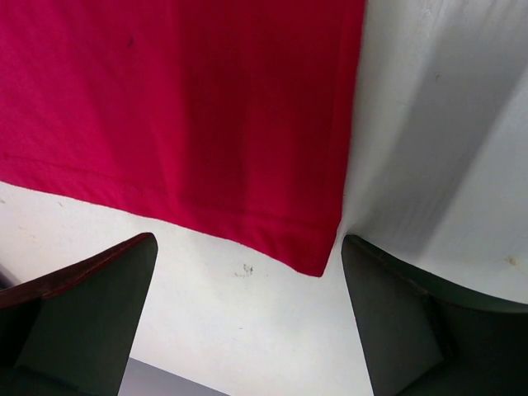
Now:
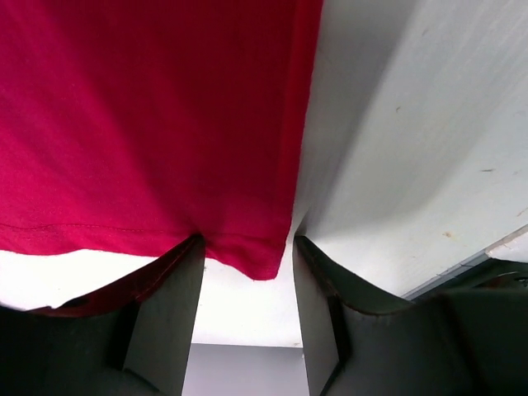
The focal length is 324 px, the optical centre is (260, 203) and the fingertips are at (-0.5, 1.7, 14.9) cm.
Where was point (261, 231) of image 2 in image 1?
[302, 213]
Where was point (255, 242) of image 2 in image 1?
[295, 225]
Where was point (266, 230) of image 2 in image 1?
[310, 213]
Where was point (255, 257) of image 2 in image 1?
[297, 244]
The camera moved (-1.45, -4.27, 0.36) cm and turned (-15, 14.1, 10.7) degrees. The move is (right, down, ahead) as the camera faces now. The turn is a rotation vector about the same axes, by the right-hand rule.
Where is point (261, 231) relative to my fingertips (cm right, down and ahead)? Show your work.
Match in image 1: (302, 213)
Lens distortion: small
Without the rotation = (302, 213) rotated by (15, -14.1, -10.7) degrees = (215, 126)
Shift in y = 126 − 231 = -105 px
Pixels from centre = 126 − 203 = -77 px
Depth = (focal length × move down − pixels from centre × move ahead) ÷ shift = (324 × (-4.27) − (-77) × 0.36) ÷ (-105) = (-1383.48 − (-27.72)) ÷ (-105) = -1355.76 ÷ (-105) = 12.9 cm
Right of the camera = (x − centre x) × depth ÷ focal length = (261 − 260) × 12.9 ÷ 324 = 0.0 cm
Down from the camera = (y − centre y) × depth ÷ focal length = (231 − 203) × 12.9 ÷ 324 = 1.1 cm
From the fingertips = (right, down, depth) − fingertips = (0.0, 1.1, 12.9) − (-0.5, 1.7, 14.9) = (0.5, -0.6, -2.0) cm
Between the fingers? no
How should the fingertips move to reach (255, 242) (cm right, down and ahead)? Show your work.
Match in image 1: (295, 225)
Lens distortion: small
Without the rotation = (295, 225) rotated by (15, -14.1, -10.7) degrees = (210, 140)
Shift in y = 140 − 242 = -102 px
Pixels from centre = 140 − 203 = -63 px
Depth = (focal length × move down − pixels from centre × move ahead) ÷ shift = (324 × (-4.27) − (-63) × 0.36) ÷ (-102) = (-1383.48 − (-22.68)) ÷ (-102) = -1360.8 ÷ (-102) = 13.3 cm
Right of the camera = (x − centre x) × depth ÷ focal length = (255 − 260) × 13.3 ÷ 324 = -0.2 cm
Down from the camera = (y − centre y) × depth ÷ focal length = (242 − 203) × 13.3 ÷ 324 = 1.6 cm
From the fingertips = (right, down, depth) − fingertips = (-0.2, 1.6, 13.3) − (-0.5, 1.7, 14.9) = (0.3, -0.1, -1.6) cm
Between the fingers? maybe
